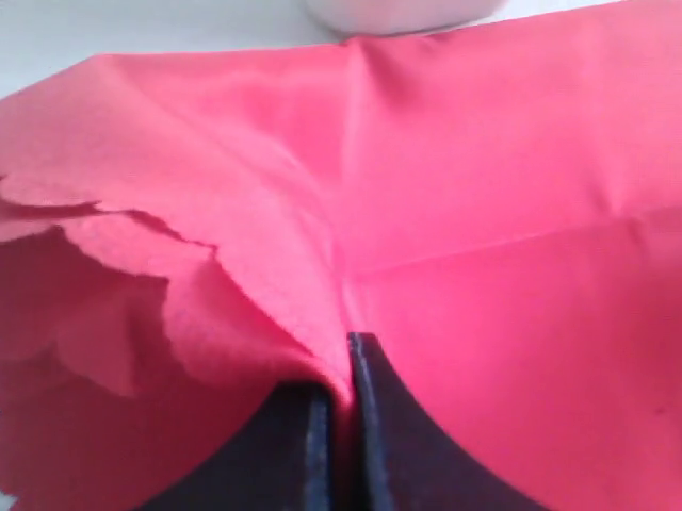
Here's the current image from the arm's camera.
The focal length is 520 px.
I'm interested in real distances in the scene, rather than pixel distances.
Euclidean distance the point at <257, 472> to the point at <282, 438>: 10 millimeters
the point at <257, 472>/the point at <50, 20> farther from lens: The point at <50, 20>
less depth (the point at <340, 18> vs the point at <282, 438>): The point at <282, 438>
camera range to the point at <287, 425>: 78 millimeters
